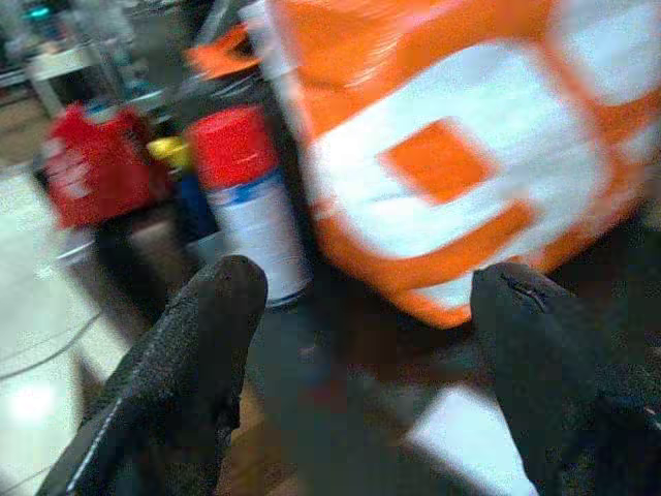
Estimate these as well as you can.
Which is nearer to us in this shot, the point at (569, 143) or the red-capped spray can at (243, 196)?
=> The point at (569, 143)
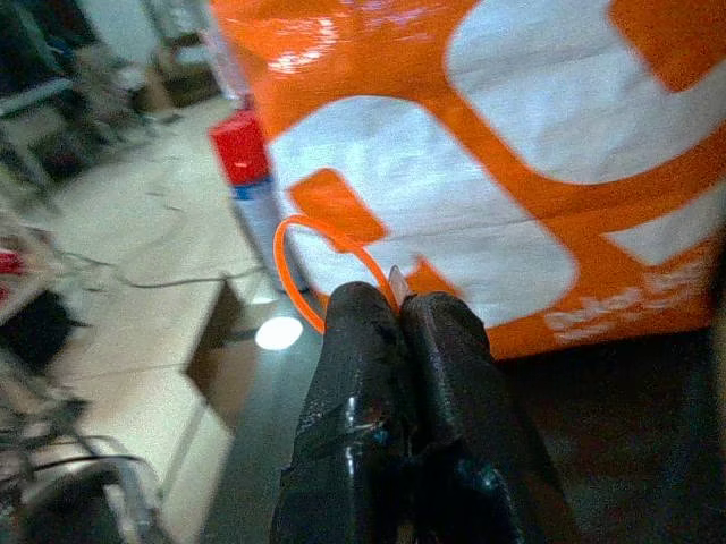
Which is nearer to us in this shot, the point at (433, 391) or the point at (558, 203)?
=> The point at (433, 391)
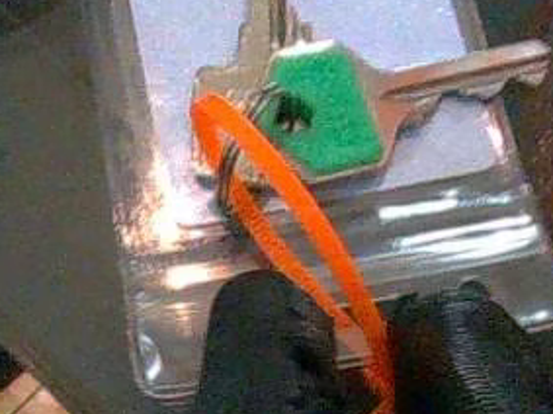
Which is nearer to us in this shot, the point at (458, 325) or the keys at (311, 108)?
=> The point at (458, 325)
